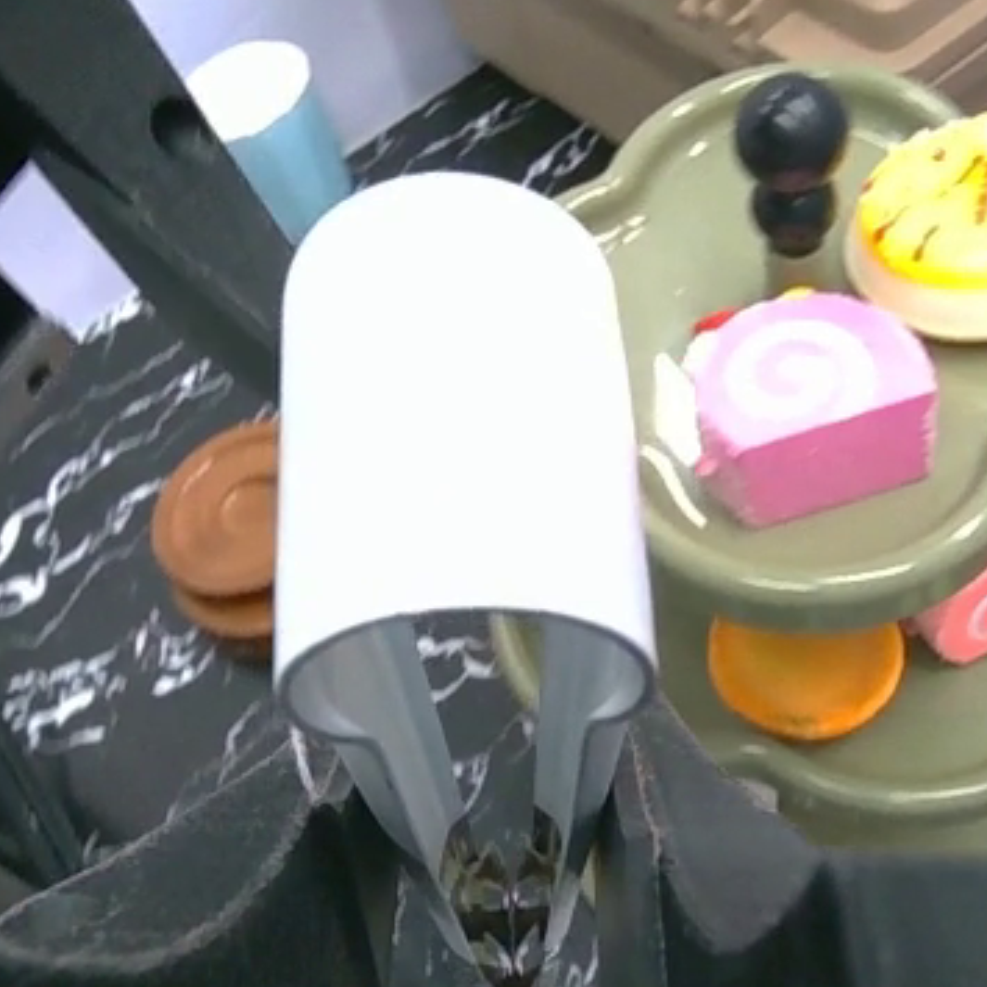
Prompt: Treating the image as a 2D array with row 0 at the bottom, is the black knob in a lower-numbered row than the pink roll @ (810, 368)?
Response: no

Prompt: To turn away from the black knob, should the wrist camera pan right or left?
Response: left

